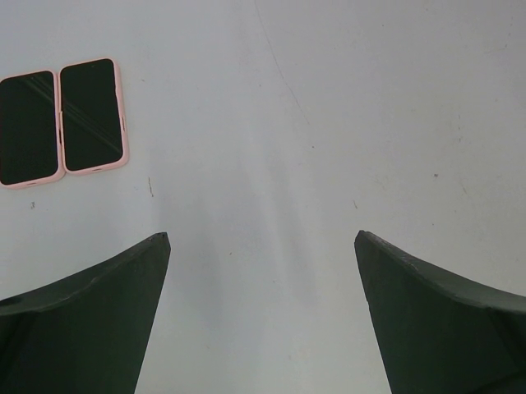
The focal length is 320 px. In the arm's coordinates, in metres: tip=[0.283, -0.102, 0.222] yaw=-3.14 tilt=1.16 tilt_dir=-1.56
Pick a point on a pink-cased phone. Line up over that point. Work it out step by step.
Pink-cased phone: pixel (123, 160)
Where the gripper would land: (268, 268)
Offset right in the picture ~ -0.171 m
Offset up in the picture ~ 0.125 m
Picture right, in the arm's axes = (cos(yaw), sin(yaw)) = (cos(-3.14), sin(-3.14)) = (-1.000, -0.002)
Picture up, in the arm's axes = (-sin(yaw), cos(yaw)) = (0.002, -1.000)
Move = offset right * picture right + offset up * picture up = -0.171 * (-1.000, -0.002) + 0.125 * (0.002, -1.000) = (0.171, -0.125) m
Goal = tip + move = (0.283, -0.102) + (0.171, -0.125) = (0.454, -0.227) m
Length of the move = sqrt(0.171**2 + (-0.125)**2) = 0.212 m
Lined up before the move (within 0.02 m)? 0.212 >= 0.02, so no
